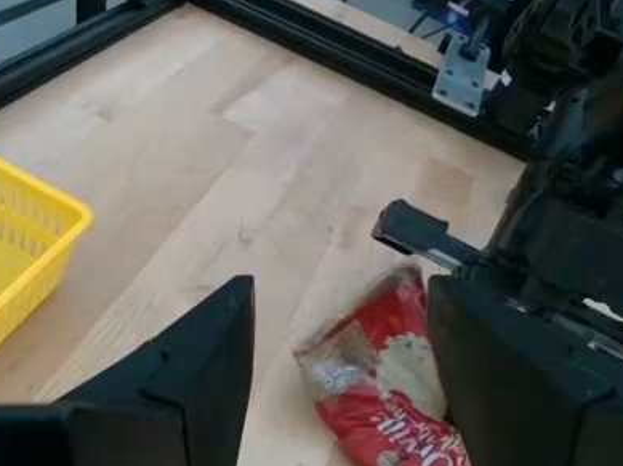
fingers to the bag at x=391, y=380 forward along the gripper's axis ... 12.7 cm
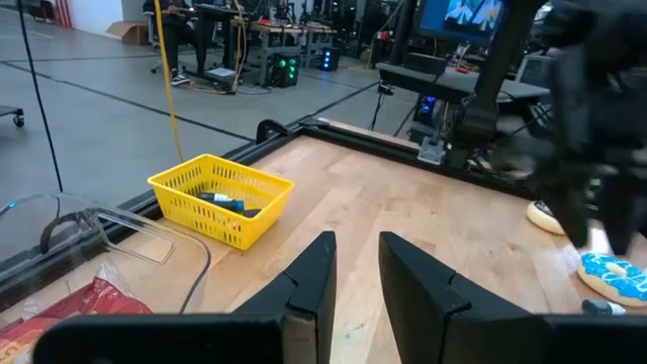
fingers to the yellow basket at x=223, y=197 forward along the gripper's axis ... 32.9 cm
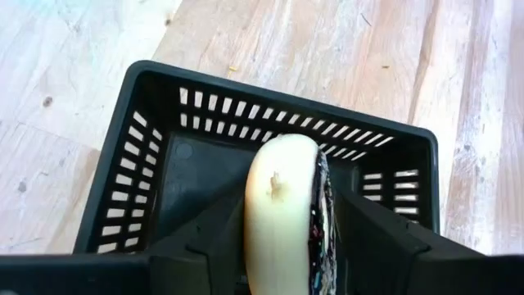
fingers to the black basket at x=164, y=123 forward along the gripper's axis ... 5.0 cm
